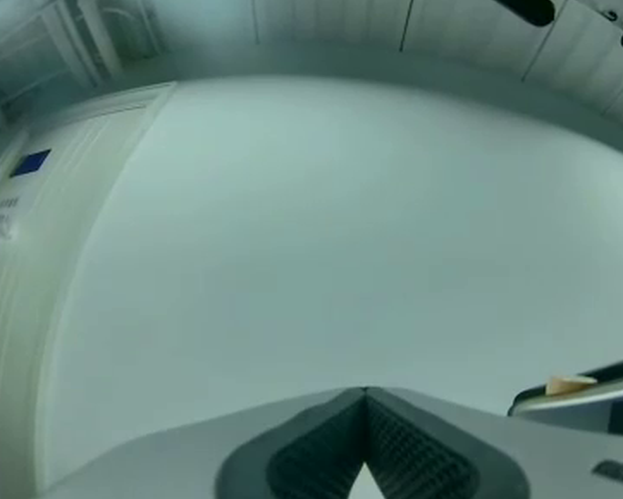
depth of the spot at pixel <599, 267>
40.6 cm.
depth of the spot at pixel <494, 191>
50.4 cm.
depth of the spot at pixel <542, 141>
58.8 cm.
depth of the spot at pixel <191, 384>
37.9 cm.
